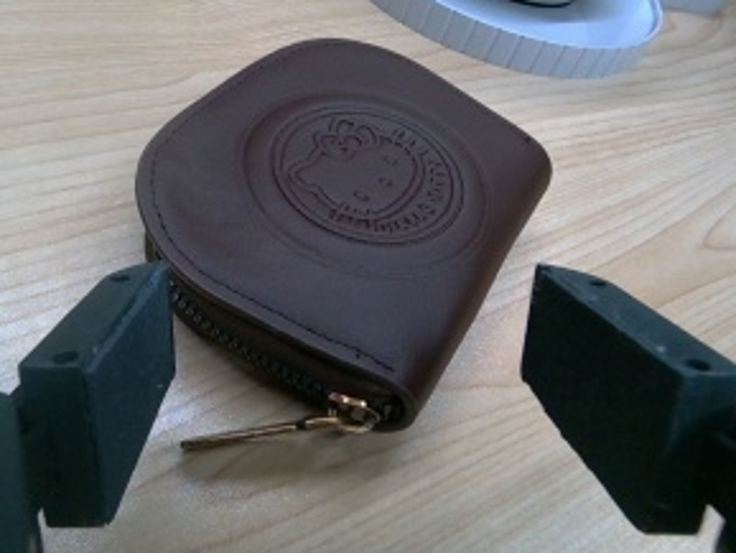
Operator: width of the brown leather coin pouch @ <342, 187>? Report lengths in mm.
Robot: Looks like 86 millimetres.
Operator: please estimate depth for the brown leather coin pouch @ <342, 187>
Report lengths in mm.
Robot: Roughly 135 millimetres from the viewpoint.
